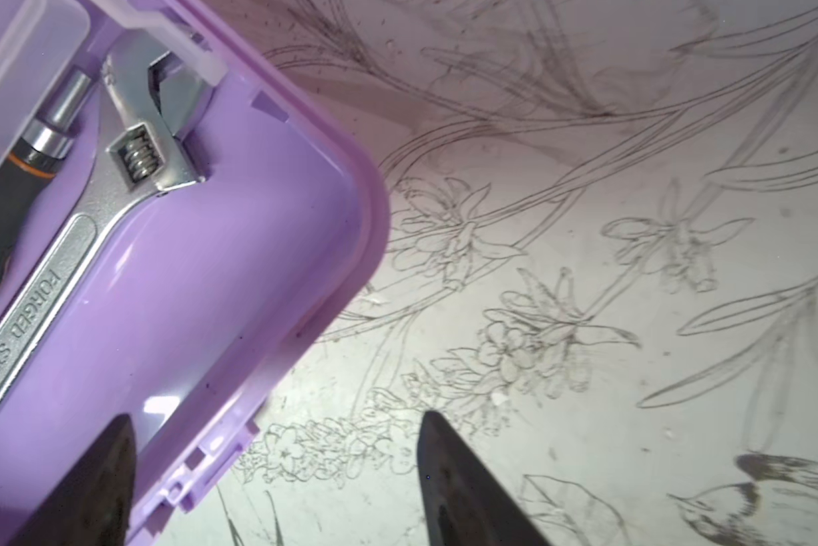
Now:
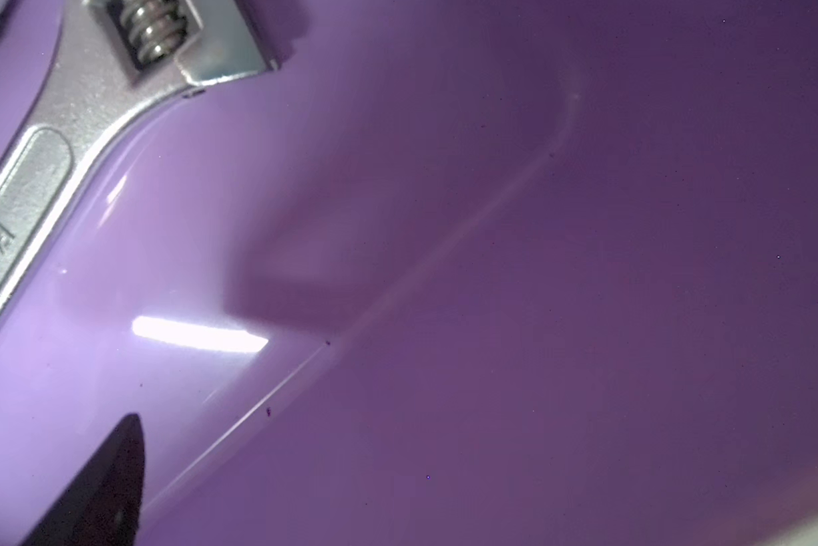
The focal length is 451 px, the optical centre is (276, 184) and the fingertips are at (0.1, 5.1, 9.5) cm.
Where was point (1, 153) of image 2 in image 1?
[56, 230]
